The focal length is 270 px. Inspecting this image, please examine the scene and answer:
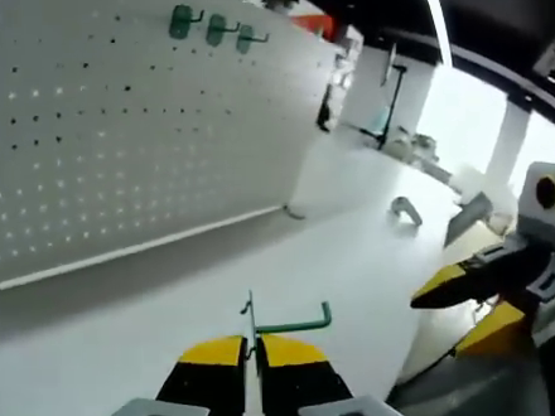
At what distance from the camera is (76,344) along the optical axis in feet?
0.637

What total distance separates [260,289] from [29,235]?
12.45 inches

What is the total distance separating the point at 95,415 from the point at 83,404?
16 millimetres

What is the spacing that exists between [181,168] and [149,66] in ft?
0.492

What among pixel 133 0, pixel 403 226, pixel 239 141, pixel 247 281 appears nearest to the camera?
pixel 133 0

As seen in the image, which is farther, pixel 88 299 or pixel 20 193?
pixel 88 299

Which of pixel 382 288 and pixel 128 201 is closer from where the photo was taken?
pixel 128 201

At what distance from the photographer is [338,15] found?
3875mm

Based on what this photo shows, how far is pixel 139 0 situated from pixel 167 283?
344 millimetres

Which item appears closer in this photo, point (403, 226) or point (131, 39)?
point (131, 39)

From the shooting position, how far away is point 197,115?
12.85 inches

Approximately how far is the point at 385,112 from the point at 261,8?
6.947ft

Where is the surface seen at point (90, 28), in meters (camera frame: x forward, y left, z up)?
(0.167, 0.174, 0.177)

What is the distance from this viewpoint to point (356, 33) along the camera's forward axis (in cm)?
439.8

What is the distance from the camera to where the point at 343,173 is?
1.025 meters

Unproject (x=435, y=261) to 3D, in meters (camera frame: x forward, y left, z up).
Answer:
(0.591, -0.408, -0.133)

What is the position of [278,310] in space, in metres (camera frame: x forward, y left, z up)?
(0.340, -0.003, -0.136)

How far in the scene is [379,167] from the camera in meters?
1.377

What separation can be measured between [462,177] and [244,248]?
5.539 m

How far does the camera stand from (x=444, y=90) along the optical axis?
14.315 ft

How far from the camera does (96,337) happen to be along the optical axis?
214 millimetres

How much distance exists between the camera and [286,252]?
463mm

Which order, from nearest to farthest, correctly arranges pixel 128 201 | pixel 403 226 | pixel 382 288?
pixel 128 201 → pixel 382 288 → pixel 403 226
